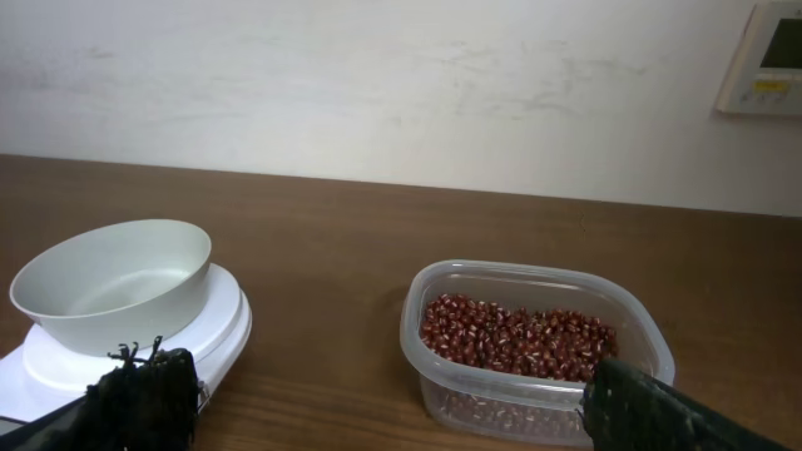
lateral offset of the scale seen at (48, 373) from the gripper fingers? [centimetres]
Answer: 22.8 cm to the left
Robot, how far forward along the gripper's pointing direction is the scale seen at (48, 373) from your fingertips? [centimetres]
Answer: 12.5 cm
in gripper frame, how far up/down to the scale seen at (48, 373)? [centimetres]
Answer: 12.6 cm down
